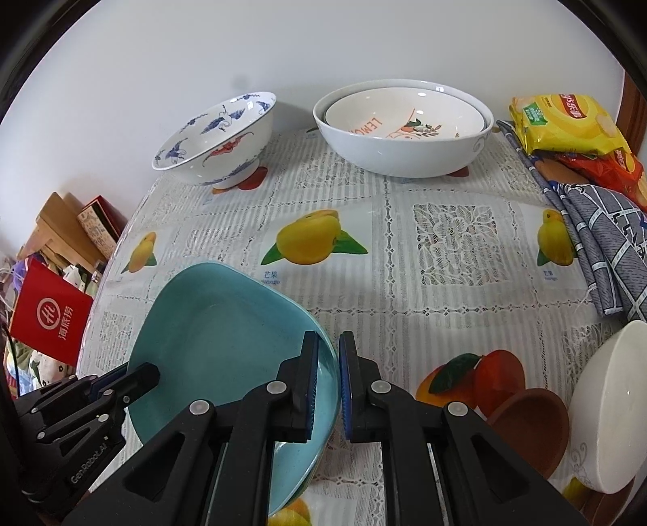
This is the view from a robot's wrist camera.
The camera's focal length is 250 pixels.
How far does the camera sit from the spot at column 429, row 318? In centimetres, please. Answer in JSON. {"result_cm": 16.3}
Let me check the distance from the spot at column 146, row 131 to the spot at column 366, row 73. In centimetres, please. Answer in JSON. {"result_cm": 41.2}
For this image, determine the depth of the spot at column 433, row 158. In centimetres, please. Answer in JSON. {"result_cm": 18.0}
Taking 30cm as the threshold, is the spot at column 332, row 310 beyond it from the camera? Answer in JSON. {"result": false}
